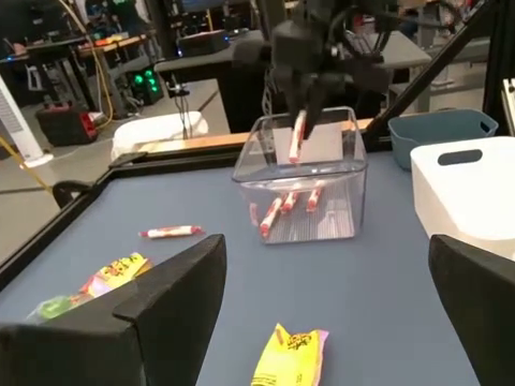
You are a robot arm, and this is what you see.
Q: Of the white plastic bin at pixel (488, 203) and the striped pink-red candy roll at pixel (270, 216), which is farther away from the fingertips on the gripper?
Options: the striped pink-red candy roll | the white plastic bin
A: the white plastic bin
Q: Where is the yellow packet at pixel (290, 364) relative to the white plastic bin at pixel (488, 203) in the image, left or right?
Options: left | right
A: left
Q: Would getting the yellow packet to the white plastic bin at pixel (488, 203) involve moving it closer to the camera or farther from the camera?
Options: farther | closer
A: farther
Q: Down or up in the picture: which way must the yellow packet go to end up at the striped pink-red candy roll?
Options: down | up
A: up
